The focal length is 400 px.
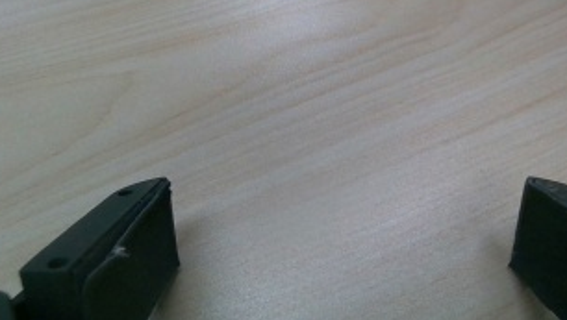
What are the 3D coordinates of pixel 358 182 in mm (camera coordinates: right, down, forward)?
(21, 6, 109)

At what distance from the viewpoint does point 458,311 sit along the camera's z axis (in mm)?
92

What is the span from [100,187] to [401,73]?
9.6 centimetres

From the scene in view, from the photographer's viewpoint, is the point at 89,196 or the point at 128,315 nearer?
the point at 128,315

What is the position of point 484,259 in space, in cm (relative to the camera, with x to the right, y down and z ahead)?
(5.1, 2.5, 9.7)

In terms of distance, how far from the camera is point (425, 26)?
0.138 metres

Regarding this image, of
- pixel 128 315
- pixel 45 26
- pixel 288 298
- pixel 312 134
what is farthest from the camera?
pixel 45 26

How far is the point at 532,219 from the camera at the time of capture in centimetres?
7.9

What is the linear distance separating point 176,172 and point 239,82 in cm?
3.6

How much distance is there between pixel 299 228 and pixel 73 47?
0.099 meters

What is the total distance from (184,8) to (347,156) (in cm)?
8.3

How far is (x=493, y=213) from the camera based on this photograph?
0.103m

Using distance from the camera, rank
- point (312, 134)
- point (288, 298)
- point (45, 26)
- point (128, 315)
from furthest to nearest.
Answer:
point (45, 26) → point (312, 134) → point (288, 298) → point (128, 315)

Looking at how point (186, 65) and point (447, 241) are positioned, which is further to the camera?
point (186, 65)

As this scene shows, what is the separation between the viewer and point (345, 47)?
13.4 centimetres

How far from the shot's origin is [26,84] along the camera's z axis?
13.2cm

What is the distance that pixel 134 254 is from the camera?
2.80 inches

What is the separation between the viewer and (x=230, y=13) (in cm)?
14.5

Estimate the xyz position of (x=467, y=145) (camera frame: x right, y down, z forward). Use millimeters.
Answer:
(53, -4, 114)

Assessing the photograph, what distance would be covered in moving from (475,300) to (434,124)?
0.166 ft

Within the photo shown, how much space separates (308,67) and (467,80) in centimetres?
5.1

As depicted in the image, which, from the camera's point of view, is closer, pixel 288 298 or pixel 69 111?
pixel 288 298

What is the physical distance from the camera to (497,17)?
0.139 m
